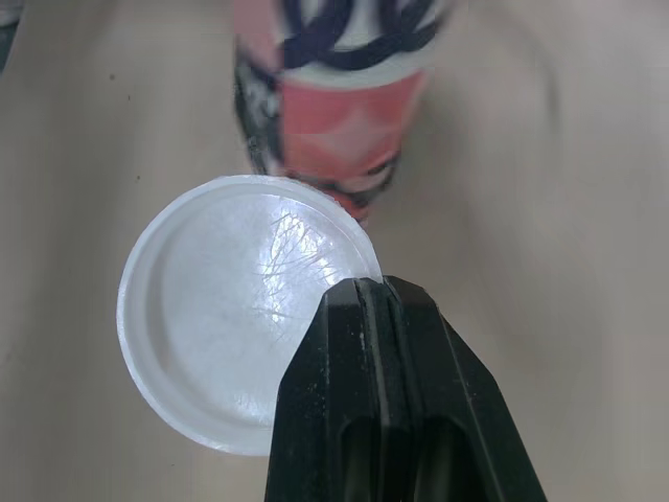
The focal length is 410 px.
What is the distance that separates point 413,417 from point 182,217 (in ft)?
0.257

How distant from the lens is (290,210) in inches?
4.24

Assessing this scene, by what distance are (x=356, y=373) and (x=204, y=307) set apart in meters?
0.061

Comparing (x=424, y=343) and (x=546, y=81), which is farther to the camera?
(x=546, y=81)

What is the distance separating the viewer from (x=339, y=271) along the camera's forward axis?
0.108 metres

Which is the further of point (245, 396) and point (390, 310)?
point (245, 396)

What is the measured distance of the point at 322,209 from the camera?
10.7 centimetres

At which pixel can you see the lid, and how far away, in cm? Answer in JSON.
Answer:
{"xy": [225, 325], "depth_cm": 10.8}

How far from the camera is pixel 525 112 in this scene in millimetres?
229

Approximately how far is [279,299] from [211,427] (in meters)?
0.036

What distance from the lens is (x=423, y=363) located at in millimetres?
63

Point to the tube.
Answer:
[336, 105]

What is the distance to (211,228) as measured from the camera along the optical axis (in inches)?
4.26

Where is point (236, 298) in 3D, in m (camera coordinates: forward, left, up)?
(0.109, 0.027, -0.013)

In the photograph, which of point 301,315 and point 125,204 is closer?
point 301,315

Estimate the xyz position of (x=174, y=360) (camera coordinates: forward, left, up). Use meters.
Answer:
(0.105, 0.042, -0.028)

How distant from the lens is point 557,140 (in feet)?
0.740

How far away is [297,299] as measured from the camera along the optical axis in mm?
109
